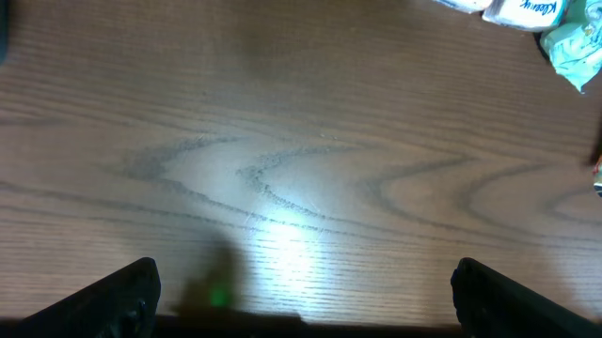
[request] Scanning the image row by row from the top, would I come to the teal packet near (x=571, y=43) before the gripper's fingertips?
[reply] yes
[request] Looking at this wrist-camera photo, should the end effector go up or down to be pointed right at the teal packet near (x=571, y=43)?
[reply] up
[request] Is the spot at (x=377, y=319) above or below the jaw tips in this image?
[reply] below
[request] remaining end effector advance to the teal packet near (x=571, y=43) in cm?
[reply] ~19.6 cm
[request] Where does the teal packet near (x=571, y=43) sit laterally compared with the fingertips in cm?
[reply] 21.9 cm right
